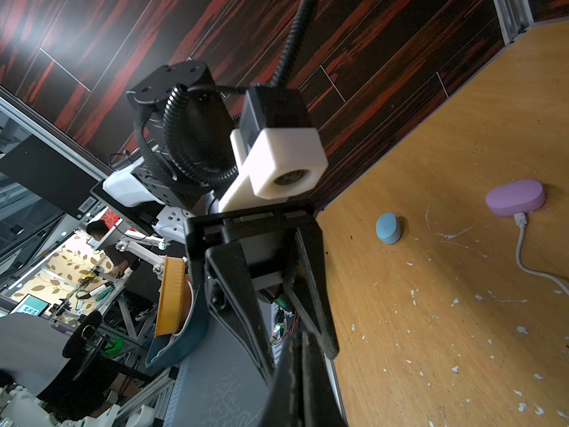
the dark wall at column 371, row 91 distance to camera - 63.6 cm
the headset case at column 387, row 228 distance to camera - 43.9 cm
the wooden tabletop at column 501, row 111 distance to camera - 43.8 cm
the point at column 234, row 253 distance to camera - 15.7 cm
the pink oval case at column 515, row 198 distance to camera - 30.5 cm
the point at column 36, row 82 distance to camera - 57.1 cm
